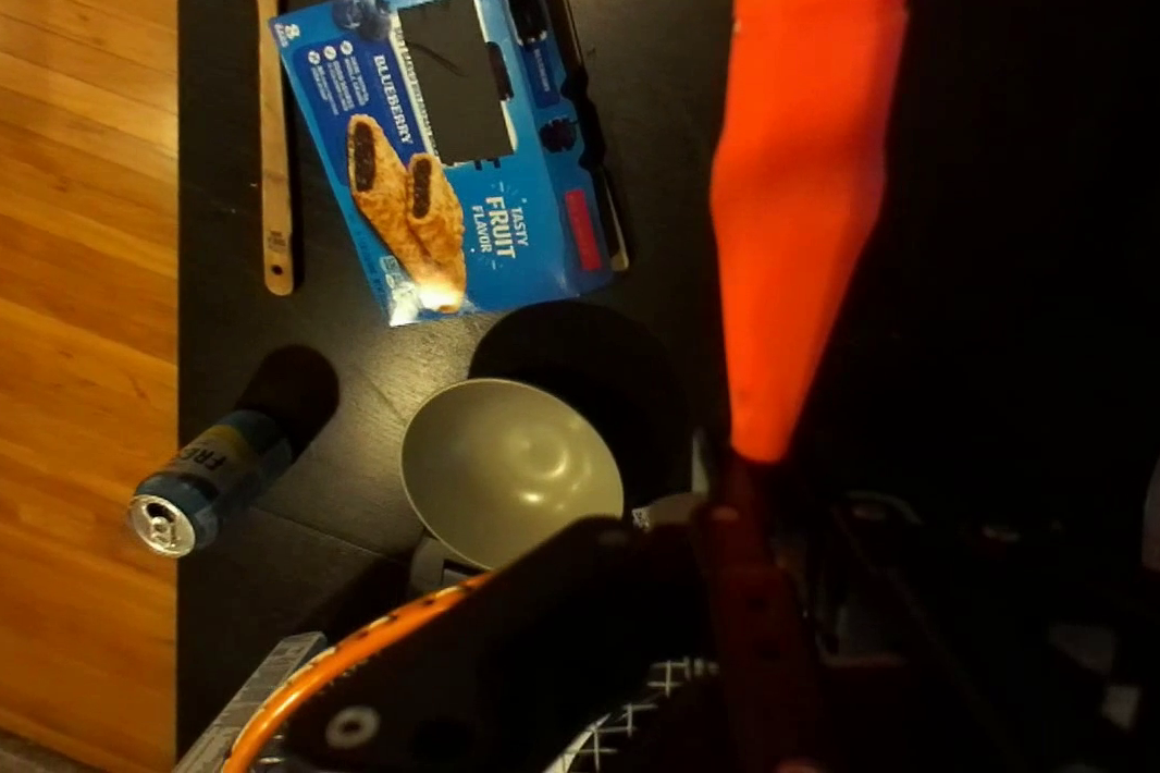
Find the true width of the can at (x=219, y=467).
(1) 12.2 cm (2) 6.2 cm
2
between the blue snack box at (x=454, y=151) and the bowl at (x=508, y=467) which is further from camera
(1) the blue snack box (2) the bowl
2
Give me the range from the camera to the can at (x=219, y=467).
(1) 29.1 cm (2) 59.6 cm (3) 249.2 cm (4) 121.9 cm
2
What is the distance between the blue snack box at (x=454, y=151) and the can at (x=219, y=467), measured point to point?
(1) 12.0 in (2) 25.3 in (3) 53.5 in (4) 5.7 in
1
